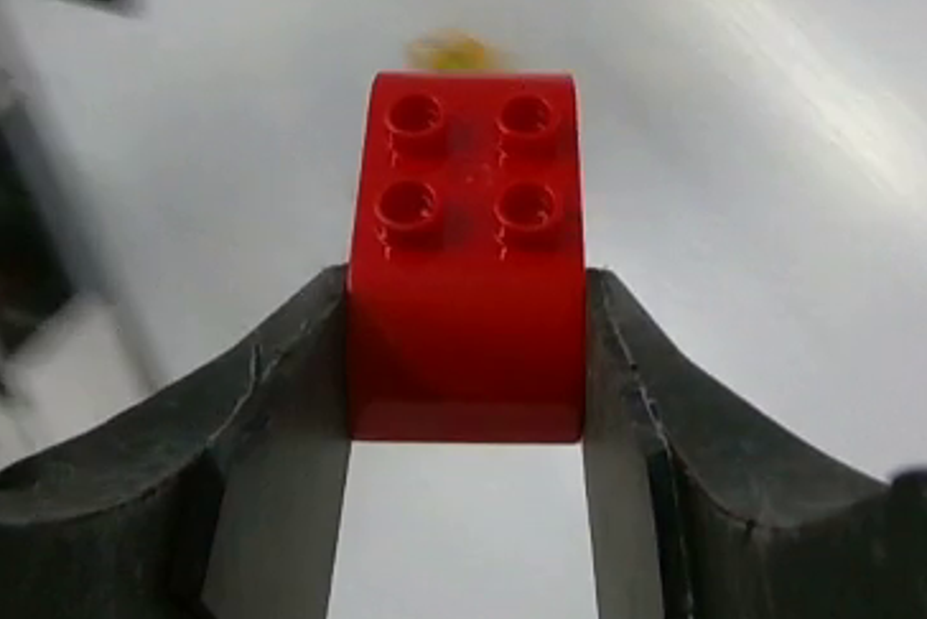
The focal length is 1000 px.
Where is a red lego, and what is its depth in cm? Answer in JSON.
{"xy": [469, 240], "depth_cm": 13.9}
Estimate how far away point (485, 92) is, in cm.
16.0
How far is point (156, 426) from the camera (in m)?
0.087
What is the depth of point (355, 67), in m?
0.575
